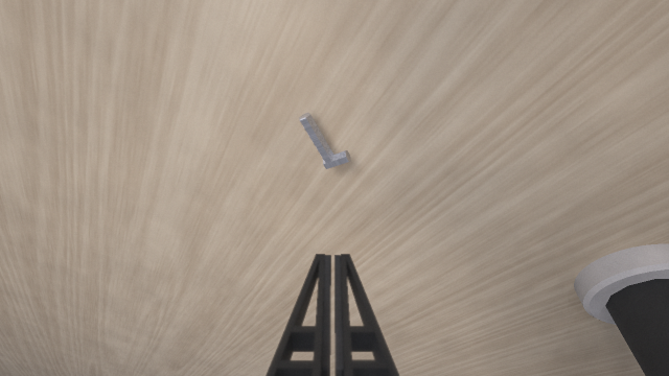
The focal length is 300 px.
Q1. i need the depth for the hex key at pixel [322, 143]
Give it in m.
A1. 0.201 meters.

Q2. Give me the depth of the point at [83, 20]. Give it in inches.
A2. 7.1 inches.

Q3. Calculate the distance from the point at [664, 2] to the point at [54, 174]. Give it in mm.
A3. 439 millimeters.

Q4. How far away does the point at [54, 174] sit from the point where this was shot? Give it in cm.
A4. 27.6 centimeters.

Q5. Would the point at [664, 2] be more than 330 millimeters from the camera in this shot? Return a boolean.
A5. False

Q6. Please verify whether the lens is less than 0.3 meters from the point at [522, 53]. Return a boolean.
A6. True

